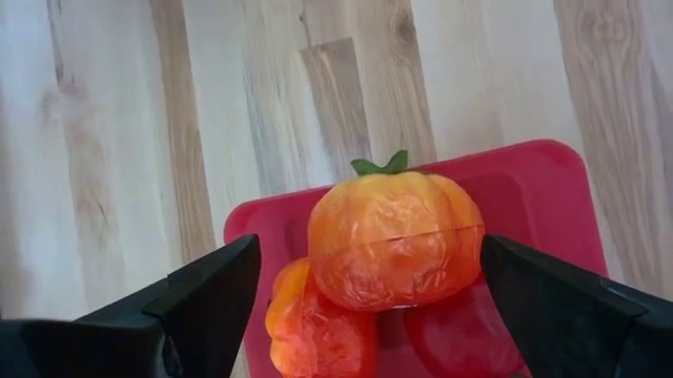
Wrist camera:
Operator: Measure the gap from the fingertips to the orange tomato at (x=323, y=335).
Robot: 8.1 cm
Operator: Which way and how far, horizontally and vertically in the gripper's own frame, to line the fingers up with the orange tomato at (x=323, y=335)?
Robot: 1.8 cm to the left; 6.9 cm down
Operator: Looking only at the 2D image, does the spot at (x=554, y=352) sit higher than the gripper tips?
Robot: no
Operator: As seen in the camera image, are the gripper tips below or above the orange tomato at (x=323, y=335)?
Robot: above
